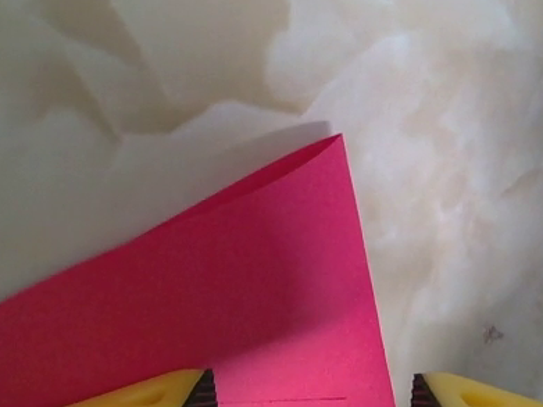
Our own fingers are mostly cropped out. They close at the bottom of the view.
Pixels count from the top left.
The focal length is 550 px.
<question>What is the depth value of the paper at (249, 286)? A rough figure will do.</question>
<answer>Approximately 4 inches.</answer>
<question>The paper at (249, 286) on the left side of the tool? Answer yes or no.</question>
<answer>Yes.</answer>
